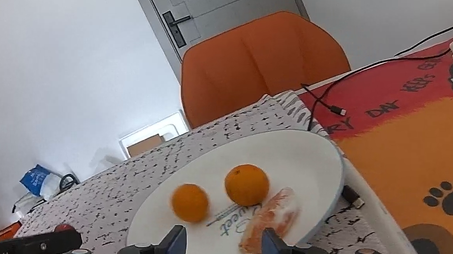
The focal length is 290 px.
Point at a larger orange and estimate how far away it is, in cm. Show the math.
Pixel: (247, 185)
Edge pixels: (224, 185), (269, 185)
Size in the image = 269 - 224 = 45 px
Real size ≈ 4.2 cm
Depth = focal length * real size / size in the image = 290 * 4.2 / 45 = 27.1 cm
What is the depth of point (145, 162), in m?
0.548
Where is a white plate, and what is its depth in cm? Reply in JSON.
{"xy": [299, 160], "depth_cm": 27.6}
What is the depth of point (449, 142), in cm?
23.2
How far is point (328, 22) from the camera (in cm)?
133.7
